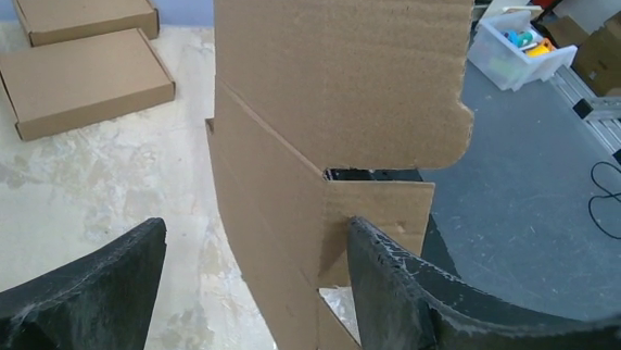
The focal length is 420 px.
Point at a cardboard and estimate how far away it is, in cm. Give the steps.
Position in the image: (70, 14)
Edges: (18, 17), (156, 9)
Span in pixels = √((156 − 18)² + (17 − 9)²) = 138 px
Real span ≈ 18.8 cm
Distance = focal length × real span ÷ span in pixels = 420 × 18.8 ÷ 138 = 57.2 cm
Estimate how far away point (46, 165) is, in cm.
50.2
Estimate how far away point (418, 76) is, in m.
0.135
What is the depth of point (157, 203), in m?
0.500
